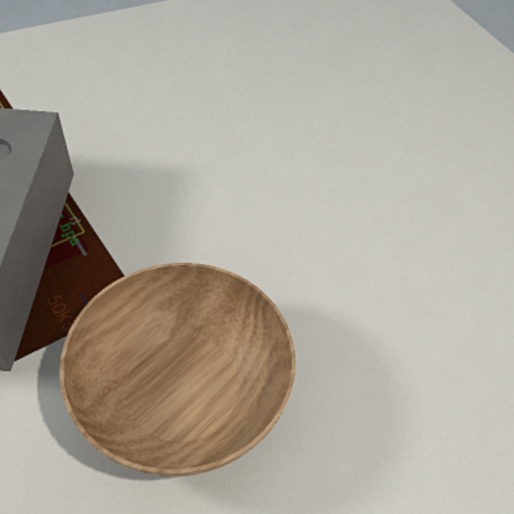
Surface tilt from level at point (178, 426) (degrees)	0
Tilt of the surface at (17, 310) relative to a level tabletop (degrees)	90
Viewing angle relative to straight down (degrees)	37
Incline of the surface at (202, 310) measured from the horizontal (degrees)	44
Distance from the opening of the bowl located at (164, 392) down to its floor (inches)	1.9
